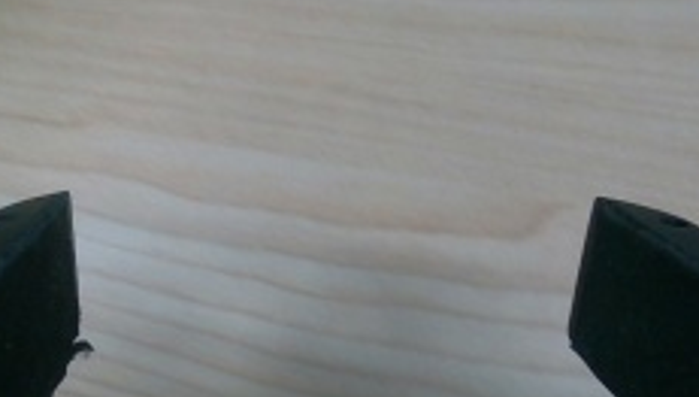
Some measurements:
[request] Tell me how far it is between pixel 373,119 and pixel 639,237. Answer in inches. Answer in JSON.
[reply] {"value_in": 4.6}
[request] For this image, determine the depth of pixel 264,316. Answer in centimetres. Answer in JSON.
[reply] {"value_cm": 16.0}
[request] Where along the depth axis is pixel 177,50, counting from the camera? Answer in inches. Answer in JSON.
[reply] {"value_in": 8.1}
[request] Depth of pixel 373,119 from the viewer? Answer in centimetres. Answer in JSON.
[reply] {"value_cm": 19.6}
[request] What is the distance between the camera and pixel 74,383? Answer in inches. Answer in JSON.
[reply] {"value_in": 5.8}
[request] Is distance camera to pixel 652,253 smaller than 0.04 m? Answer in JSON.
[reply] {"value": false}
